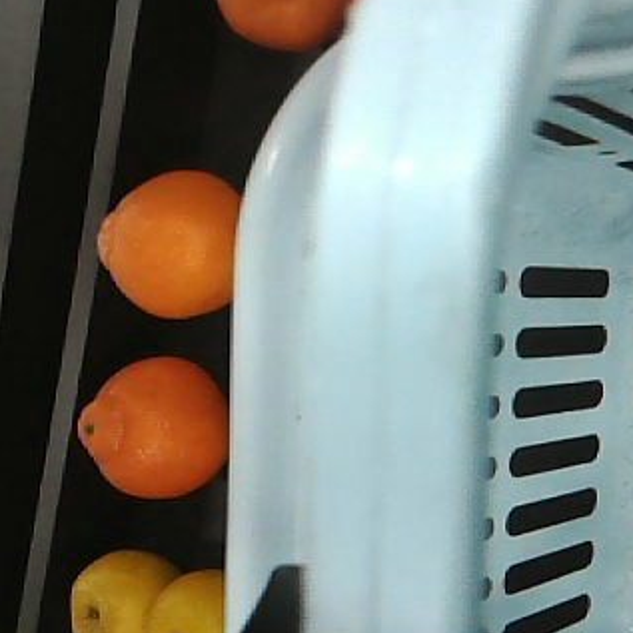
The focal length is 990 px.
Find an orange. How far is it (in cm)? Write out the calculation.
Location: (166, 244)
Edge pixels: (161, 316), (173, 171)
Apparent size = sqrt((173 - 161)^2 + (316 - 171)^2) = 145 px
Real size: about 9.1 cm
Depth = focal length * real size / apparent size = 990 * 9.1 / 145 = 62.1 cm
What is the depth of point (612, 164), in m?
0.267
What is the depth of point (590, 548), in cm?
31.3
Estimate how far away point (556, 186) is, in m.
0.268
